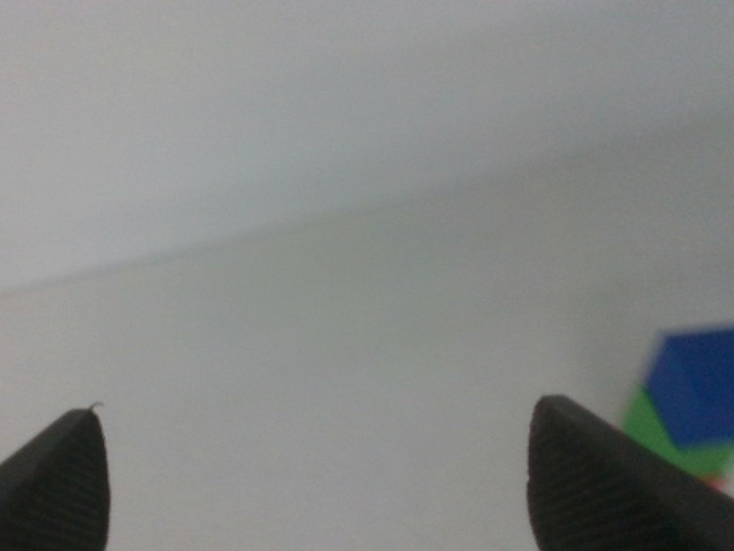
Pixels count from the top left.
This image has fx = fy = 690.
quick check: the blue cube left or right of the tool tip right
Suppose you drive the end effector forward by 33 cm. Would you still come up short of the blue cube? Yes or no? no
